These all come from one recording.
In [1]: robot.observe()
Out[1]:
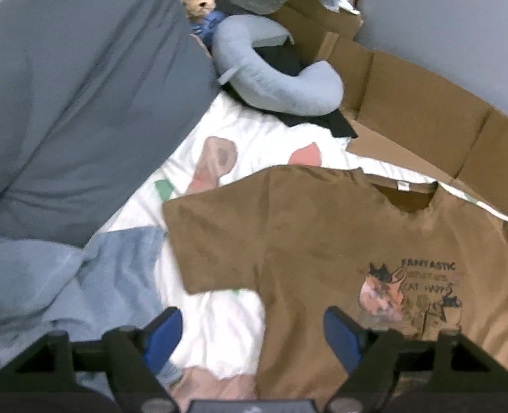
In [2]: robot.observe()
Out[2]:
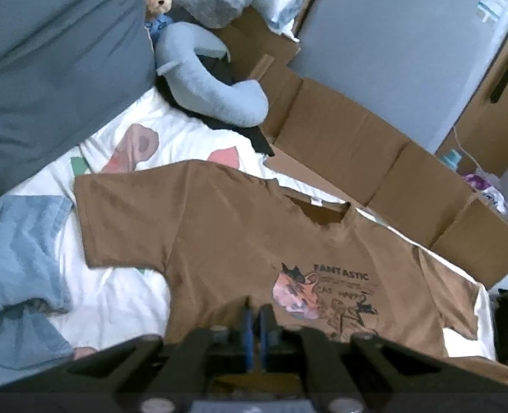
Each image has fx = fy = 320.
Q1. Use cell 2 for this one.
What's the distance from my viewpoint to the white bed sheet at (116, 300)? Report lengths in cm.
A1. 35.6

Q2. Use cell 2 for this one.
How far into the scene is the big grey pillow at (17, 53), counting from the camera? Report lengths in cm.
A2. 32.1

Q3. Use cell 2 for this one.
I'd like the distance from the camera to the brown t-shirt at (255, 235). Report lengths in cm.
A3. 52.3

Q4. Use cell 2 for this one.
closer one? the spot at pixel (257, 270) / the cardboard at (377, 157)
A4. spot at pixel (257, 270)

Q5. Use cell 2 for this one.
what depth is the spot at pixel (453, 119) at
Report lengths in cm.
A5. 63.6

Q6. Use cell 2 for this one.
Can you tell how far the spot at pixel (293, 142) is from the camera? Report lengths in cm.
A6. 82.7

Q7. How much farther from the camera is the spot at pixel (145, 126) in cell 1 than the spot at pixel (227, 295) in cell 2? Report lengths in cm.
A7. 10.5

